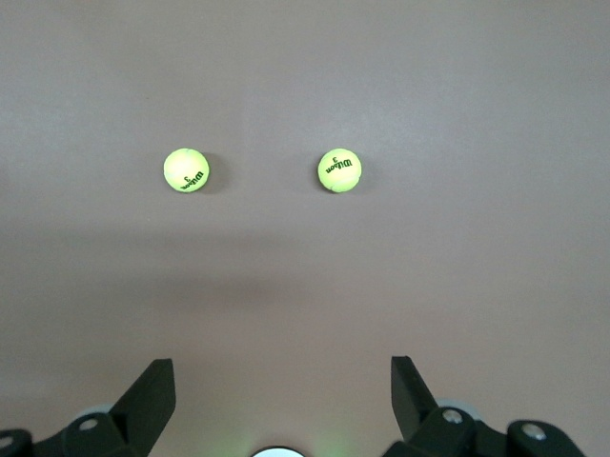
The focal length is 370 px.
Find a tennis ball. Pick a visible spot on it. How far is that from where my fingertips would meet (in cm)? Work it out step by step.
Where the fingertips would meet: at (283, 364), depth ≈ 16.4 cm
Tennis ball: at (185, 167), depth ≈ 55.0 cm
Forward = object depth − fingertip depth = 55.0 − 16.4 = 38.6 cm
Right of the fingertips ≈ -17.1 cm
Down from the fingertips ≈ -15.4 cm
Total distance = √(forward² + right² + down²) = √(38.6² + (-17.1)² + (-15.4)²) = 44.9 cm
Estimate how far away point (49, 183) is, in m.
0.615
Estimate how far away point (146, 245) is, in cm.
63.2
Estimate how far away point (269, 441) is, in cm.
68.9
